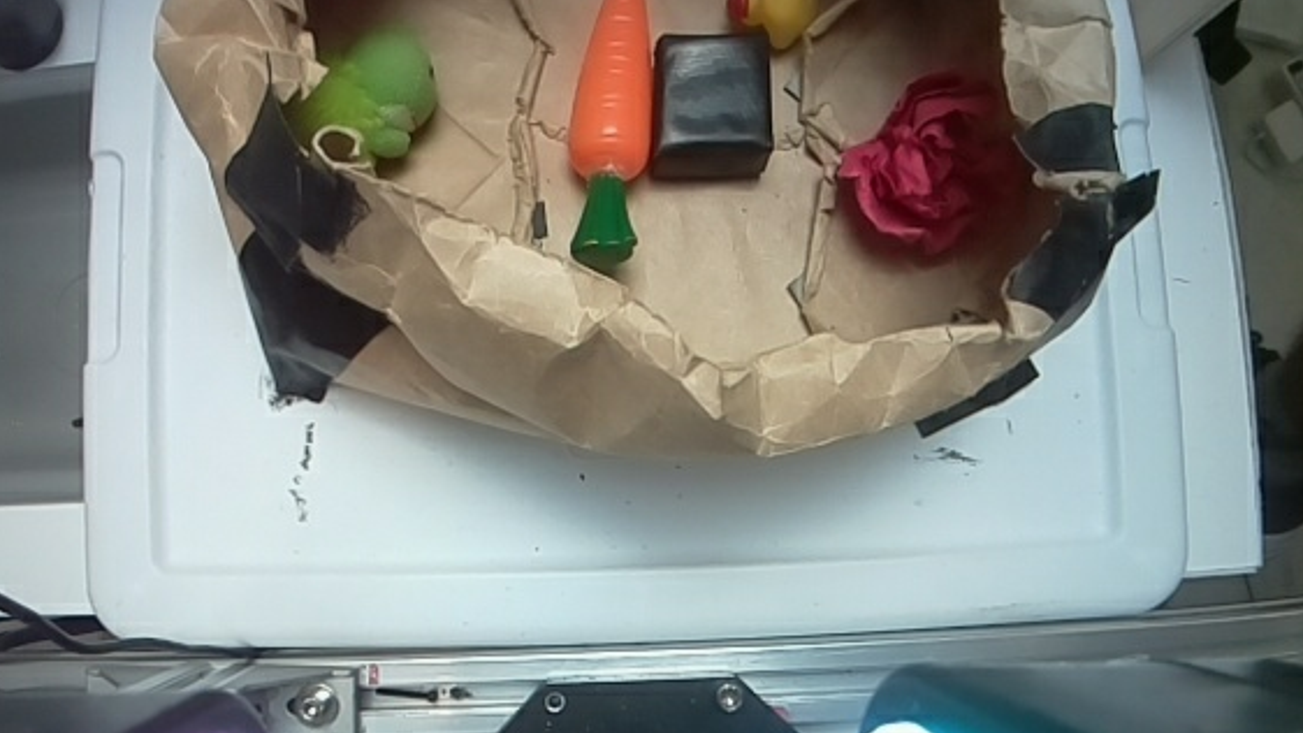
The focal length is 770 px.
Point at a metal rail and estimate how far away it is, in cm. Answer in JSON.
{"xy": [766, 673], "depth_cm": 27.8}
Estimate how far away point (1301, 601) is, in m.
0.270
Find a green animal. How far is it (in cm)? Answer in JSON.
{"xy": [374, 96], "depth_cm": 26.1}
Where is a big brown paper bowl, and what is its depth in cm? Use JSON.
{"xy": [603, 349], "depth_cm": 16.8}
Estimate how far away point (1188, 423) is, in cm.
27.8
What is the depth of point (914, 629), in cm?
27.7
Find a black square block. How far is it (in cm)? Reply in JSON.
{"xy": [712, 100], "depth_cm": 27.2}
